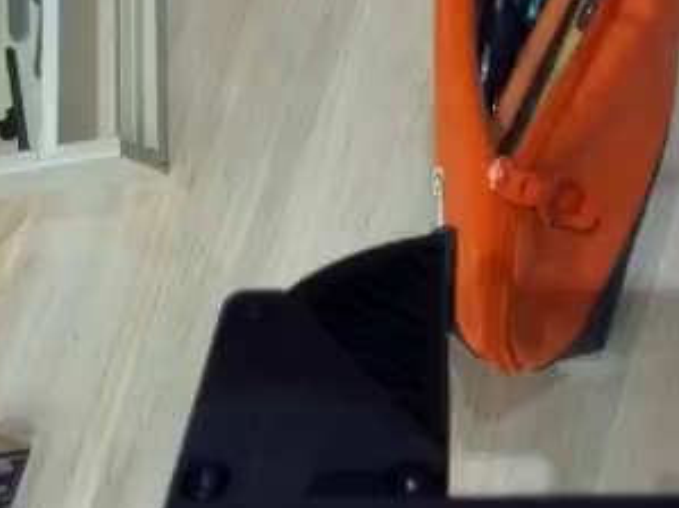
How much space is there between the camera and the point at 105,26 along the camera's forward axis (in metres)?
0.461

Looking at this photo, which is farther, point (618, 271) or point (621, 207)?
point (618, 271)

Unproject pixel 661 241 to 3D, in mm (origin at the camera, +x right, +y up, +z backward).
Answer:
(146, 5, -359)

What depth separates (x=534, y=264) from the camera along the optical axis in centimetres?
30.3

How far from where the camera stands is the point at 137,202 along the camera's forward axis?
17.88 inches

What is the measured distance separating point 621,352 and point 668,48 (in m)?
0.134

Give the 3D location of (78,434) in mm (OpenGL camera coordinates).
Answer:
(-130, -91, -447)

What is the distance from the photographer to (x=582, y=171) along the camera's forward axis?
0.305m

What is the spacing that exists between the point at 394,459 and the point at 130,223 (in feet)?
1.194

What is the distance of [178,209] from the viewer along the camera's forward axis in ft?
1.461

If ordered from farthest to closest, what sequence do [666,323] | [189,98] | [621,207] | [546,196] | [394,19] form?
1. [189,98]
2. [394,19]
3. [666,323]
4. [621,207]
5. [546,196]

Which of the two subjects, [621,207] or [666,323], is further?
[666,323]

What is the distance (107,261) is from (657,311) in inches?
11.04

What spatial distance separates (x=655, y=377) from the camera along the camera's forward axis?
0.352 meters

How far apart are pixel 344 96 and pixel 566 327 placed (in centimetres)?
17.0

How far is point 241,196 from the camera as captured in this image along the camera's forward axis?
0.434 m

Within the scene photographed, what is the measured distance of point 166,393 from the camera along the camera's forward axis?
432 millimetres

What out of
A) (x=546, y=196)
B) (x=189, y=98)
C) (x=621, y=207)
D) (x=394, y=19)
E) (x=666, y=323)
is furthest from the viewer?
(x=189, y=98)

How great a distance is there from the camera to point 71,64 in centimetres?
44.0

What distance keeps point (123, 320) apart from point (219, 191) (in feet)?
0.270

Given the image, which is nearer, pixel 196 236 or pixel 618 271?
pixel 618 271

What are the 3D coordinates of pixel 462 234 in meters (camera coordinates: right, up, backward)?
(0.045, 0.007, -0.302)

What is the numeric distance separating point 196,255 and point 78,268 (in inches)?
2.68
